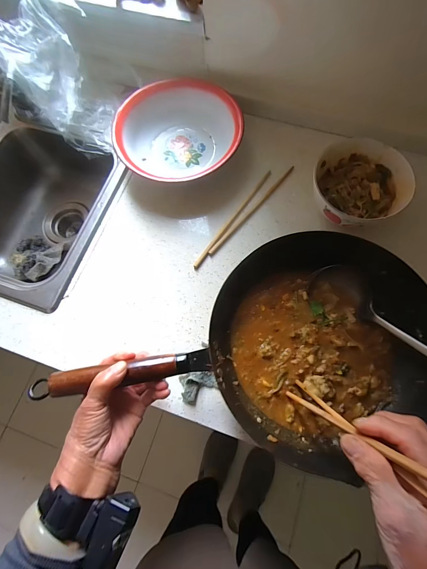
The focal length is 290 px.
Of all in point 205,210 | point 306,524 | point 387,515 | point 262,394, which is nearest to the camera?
point 387,515

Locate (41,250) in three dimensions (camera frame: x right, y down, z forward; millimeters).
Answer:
(-390, -77, 665)

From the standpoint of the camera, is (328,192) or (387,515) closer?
(387,515)

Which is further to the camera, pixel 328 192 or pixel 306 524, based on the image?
pixel 306 524

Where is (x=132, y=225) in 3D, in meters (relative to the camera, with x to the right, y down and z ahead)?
(-0.148, -0.109, 0.534)

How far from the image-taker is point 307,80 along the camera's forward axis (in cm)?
56.6

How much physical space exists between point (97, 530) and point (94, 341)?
10.13 inches

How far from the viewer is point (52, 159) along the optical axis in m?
0.68

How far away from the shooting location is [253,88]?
0.58 metres

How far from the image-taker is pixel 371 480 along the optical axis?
0.772 feet

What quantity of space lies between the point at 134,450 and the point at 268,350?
97.8 cm

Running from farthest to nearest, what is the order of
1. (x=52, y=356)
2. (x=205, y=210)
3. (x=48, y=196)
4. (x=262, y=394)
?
(x=48, y=196), (x=205, y=210), (x=52, y=356), (x=262, y=394)

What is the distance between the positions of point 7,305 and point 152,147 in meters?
0.39

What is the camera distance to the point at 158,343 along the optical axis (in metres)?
0.47

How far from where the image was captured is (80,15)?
49.5 cm

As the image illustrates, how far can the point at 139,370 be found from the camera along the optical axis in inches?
14.01

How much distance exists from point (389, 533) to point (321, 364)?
21.1 centimetres

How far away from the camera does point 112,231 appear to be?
1.752 feet

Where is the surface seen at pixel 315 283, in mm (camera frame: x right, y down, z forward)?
(160, -2, 453)

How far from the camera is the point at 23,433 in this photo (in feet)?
4.19

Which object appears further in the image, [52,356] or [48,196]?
[48,196]

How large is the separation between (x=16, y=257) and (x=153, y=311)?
0.36 meters

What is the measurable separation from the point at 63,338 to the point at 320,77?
67.7 cm
